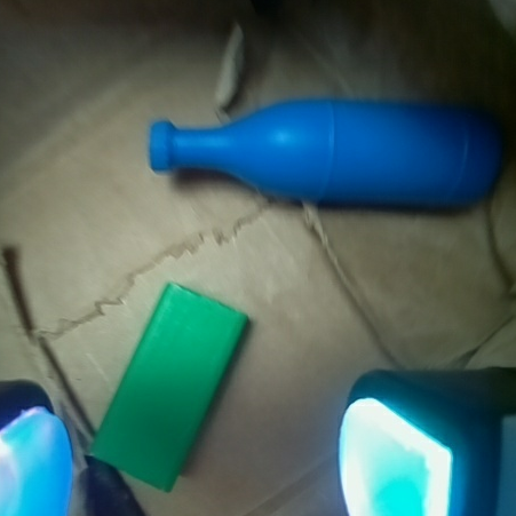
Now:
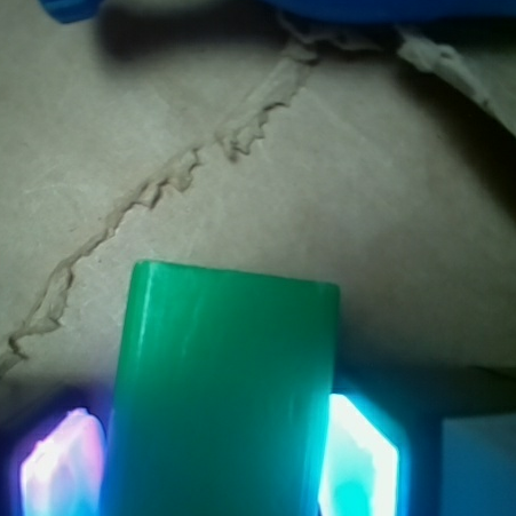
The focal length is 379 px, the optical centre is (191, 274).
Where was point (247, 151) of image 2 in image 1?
[226, 240]
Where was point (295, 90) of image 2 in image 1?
[256, 217]
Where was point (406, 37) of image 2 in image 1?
[305, 206]
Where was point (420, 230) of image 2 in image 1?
[299, 294]
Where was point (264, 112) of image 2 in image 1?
[238, 224]
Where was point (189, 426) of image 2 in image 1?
[167, 349]
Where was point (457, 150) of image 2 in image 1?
[328, 259]
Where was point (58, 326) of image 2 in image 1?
[121, 303]
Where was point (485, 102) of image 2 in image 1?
[326, 241]
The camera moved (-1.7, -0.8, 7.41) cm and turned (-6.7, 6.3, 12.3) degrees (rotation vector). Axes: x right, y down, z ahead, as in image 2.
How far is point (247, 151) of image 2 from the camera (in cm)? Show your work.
In image 1: (226, 240)
Lens distortion: small
With the camera's turn undone = (226, 240) rotated by (6.7, -6.3, -12.3) degrees = (172, 193)
Parallax in x = 172 - 247 = -75 px
Pixels from centre = 172 - 191 = -19 px
Depth = (focal length * move right - pixels from centre * move ahead) / parallax = (379 * (-1.7) - (-19) * 7.41) / (-75) = (-644.3 - (-140.79)) / (-75) = -503.51 / (-75) = 6.7 cm
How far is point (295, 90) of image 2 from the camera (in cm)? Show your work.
In image 1: (256, 217)
Lens distortion: small
With the camera's turn undone = (256, 217) rotated by (6.7, -6.3, -12.3) degrees = (197, 163)
Parallax in x = 197 - 295 = -98 px
Pixels from centre = 197 - 191 = 6 px
Depth = (focal length * move right - pixels from centre * move ahead) / parallax = (379 * (-1.7) - 6 * 7.41) / (-98) = (-644.3 - 44.46) / (-98) = -688.76 / (-98) = 7.0 cm
